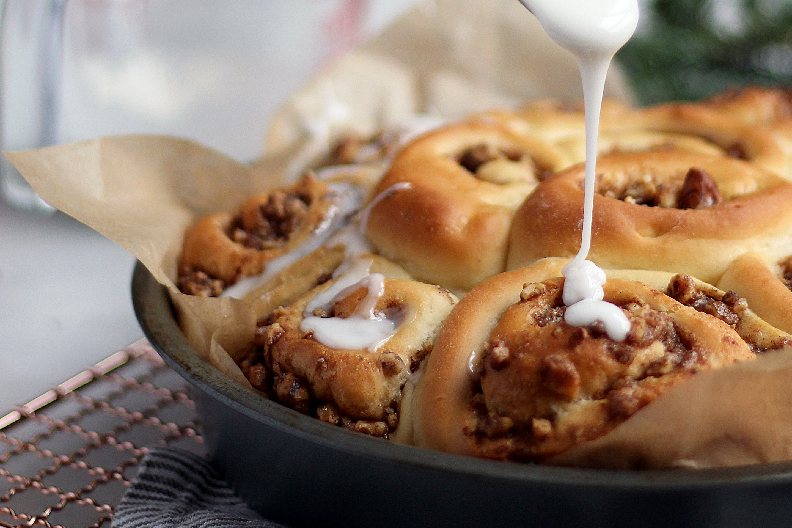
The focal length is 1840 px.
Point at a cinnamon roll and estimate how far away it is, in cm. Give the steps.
Location: (567, 365)
Edges: (412, 402), (753, 314)
Size in the image = √((753 - 412)² + (402 - 314)²) = 352 px
Real size ≈ 7.5 cm
Depth = focal length · real size / size in the image = 1840 · 7.5 / 352 = 39.2 cm
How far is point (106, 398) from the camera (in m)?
0.473
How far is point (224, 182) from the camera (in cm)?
49.7
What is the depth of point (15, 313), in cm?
52.4
